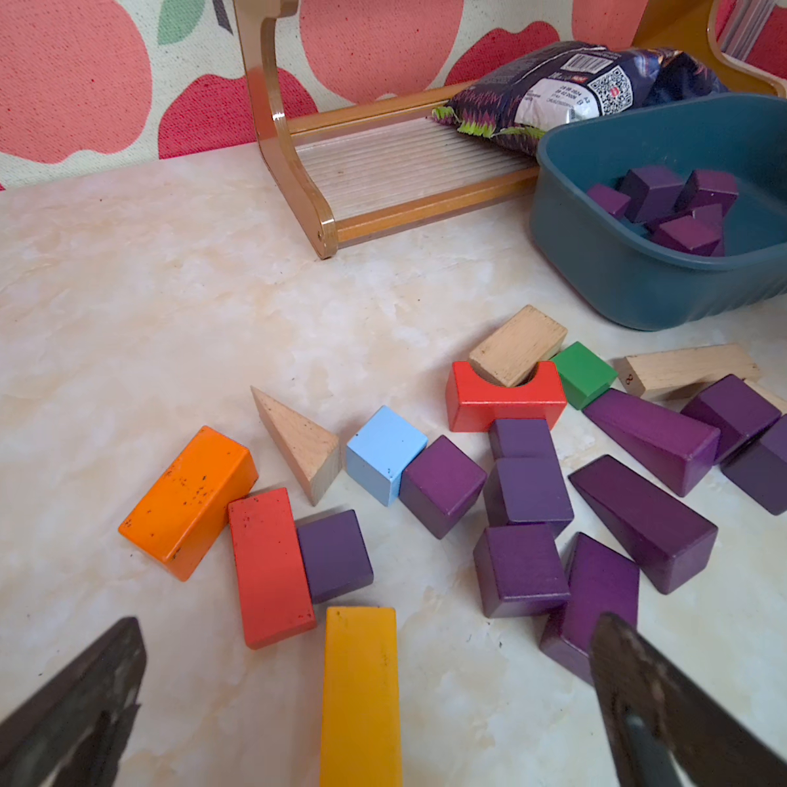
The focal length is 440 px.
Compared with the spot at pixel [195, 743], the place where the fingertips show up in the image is higher.
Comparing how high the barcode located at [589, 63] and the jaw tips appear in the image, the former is higher.
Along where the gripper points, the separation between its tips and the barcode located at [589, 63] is 37.5 centimetres.
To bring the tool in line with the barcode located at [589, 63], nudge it right.
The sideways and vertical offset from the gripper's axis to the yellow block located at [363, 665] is 0.1 centimetres right and 8.3 centimetres down.
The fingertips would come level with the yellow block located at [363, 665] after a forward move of 4.6 centimetres.
